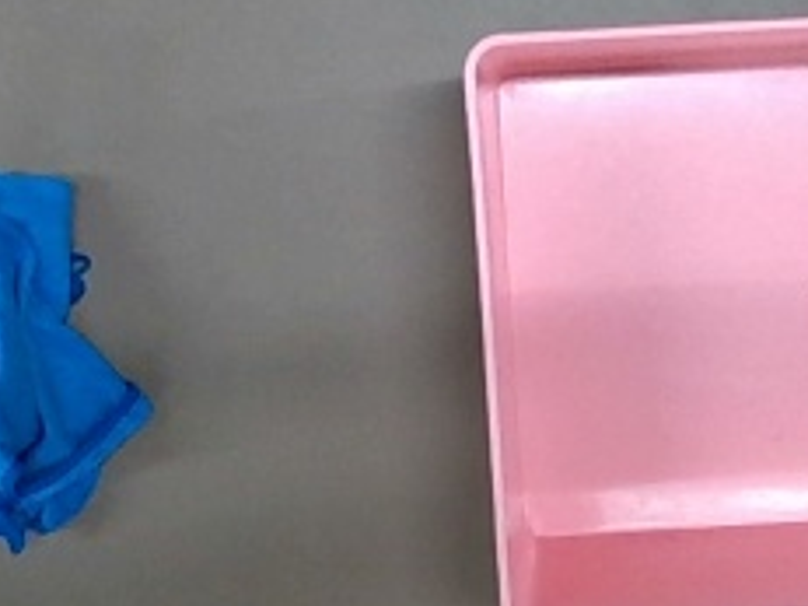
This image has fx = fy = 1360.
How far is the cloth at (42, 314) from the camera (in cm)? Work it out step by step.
Actual span ≈ 16.2 cm
Opposite edges: (7, 543), (64, 180)
Span in pixels = √((64 - 7)² + (543 - 180)²) = 367 px
Distance = focal length × actual span / span in pixels = 1360 × 16.2 / 367 = 60.0 cm
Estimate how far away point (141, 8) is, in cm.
60.6
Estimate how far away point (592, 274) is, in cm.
62.8
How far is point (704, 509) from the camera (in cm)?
64.5
